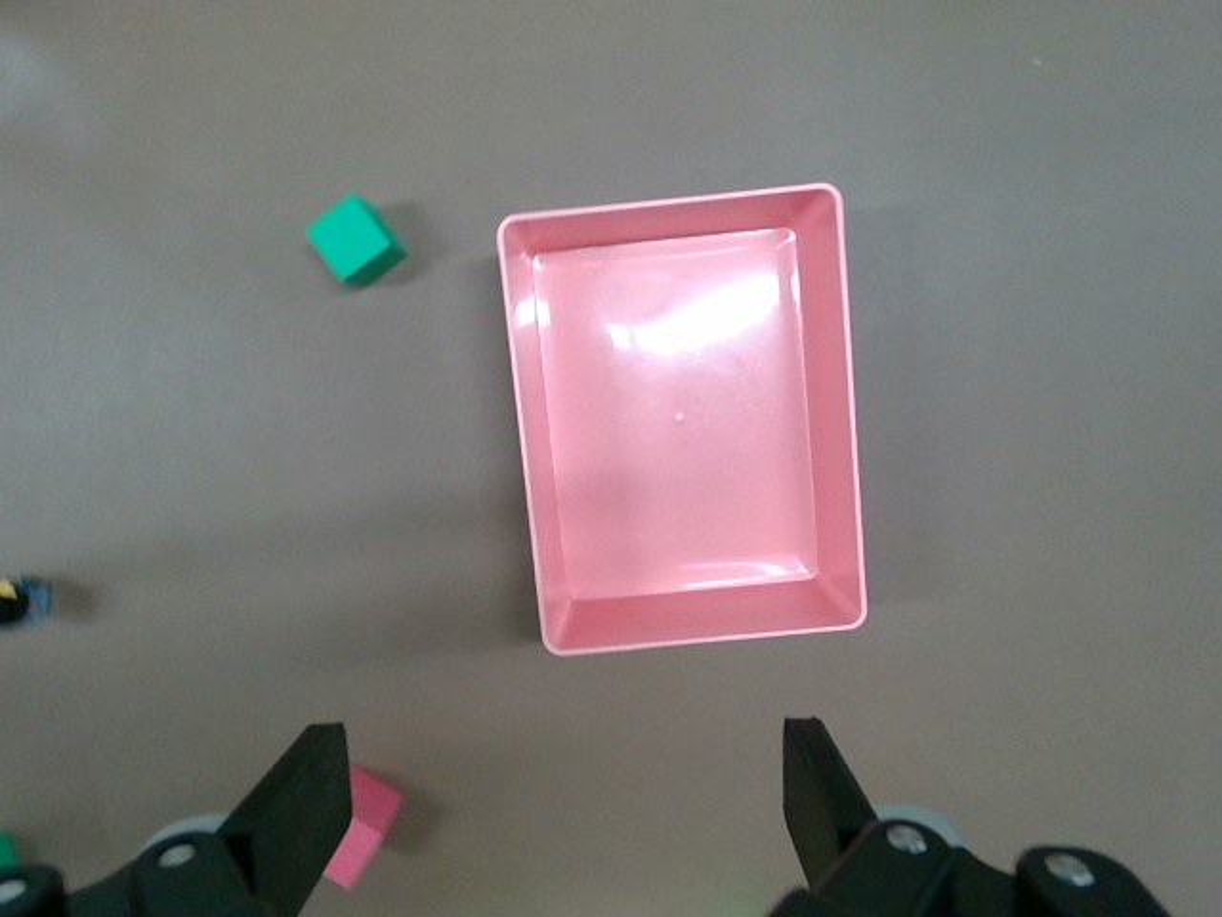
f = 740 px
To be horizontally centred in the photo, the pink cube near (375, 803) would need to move right.
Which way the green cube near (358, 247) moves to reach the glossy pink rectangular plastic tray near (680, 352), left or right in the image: right.
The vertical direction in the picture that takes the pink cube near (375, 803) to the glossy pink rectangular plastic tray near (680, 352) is up.
